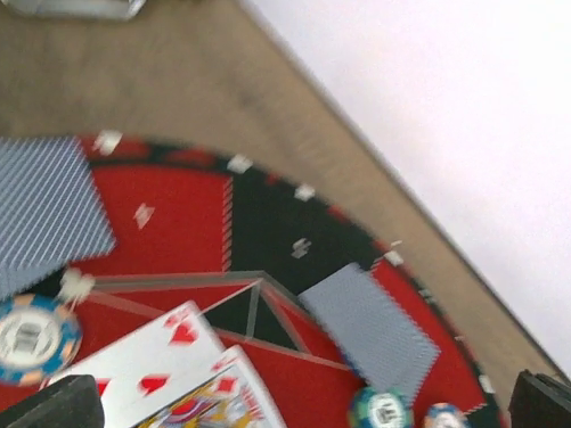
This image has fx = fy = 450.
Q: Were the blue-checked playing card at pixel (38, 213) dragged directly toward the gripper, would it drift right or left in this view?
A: Right
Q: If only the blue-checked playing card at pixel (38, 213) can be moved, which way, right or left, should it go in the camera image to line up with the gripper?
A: Right
